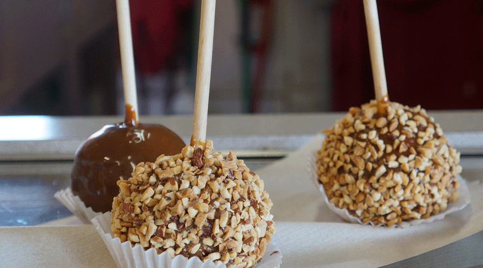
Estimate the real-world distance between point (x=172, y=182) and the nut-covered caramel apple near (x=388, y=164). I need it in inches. Straight line: 5.3 inches.
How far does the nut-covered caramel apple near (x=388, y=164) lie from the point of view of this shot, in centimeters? It's roughly 38.0 centimeters from the lens.
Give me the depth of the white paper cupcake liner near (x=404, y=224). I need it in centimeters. It's 38.4 centimeters away.
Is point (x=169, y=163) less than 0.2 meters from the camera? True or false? false
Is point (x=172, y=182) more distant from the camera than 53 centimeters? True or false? false
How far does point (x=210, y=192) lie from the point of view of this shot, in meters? 0.316 meters.
